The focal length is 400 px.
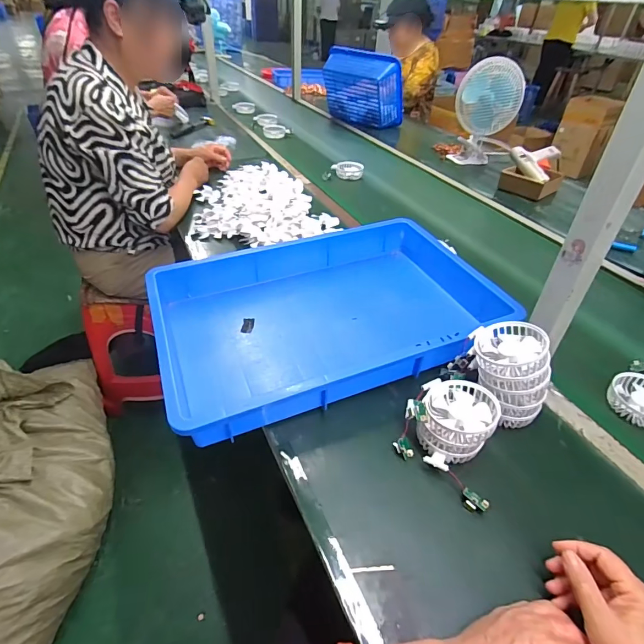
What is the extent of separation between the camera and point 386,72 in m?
1.43

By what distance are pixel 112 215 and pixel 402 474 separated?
0.89 metres

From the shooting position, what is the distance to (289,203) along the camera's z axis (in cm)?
101.8

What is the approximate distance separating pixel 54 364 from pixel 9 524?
0.48m

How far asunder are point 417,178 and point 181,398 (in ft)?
3.10

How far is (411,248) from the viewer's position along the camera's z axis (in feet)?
2.79

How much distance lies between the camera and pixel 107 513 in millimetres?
1023

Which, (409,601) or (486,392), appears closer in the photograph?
(409,601)

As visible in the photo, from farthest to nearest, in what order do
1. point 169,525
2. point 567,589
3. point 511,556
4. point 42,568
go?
point 169,525, point 42,568, point 511,556, point 567,589

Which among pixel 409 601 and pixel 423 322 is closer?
pixel 409 601

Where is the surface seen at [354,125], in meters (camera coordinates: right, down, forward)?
(0.132, -0.804, 1.620)

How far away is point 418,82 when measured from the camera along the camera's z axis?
5.846ft

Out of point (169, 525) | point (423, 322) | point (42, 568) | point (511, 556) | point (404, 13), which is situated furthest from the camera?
point (404, 13)

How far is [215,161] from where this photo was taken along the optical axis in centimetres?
120.4

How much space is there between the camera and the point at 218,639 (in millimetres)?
934

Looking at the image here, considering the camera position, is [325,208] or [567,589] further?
[325,208]

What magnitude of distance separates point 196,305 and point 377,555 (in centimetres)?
50.4

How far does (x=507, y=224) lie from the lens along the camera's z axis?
981 millimetres

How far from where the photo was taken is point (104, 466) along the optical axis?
1092 mm

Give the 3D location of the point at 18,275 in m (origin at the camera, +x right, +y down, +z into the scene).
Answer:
(-1.426, -0.219, 1.865)

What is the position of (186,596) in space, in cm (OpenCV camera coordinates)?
(-33.8, 68.5, 98.7)

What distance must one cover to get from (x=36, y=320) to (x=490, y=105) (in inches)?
75.34

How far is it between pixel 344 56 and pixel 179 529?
5.670ft
